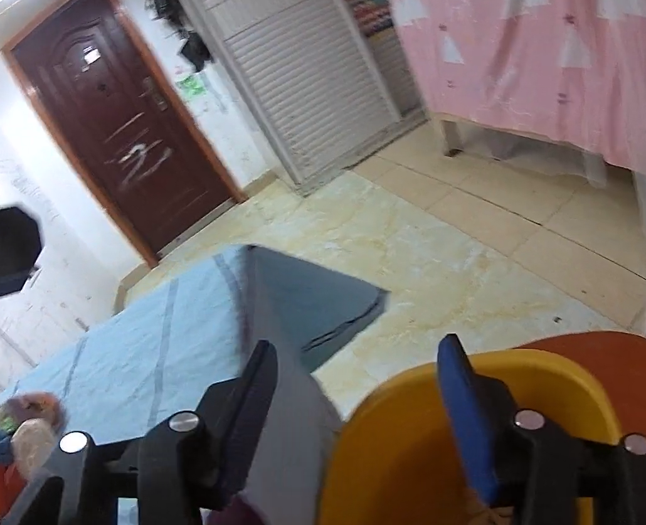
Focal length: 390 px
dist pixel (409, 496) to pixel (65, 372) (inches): 16
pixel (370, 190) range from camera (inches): 76
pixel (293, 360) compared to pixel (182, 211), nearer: pixel (293, 360)
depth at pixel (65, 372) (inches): 14
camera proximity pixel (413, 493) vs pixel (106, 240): pixel (413, 493)
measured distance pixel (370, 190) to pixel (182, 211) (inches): 57
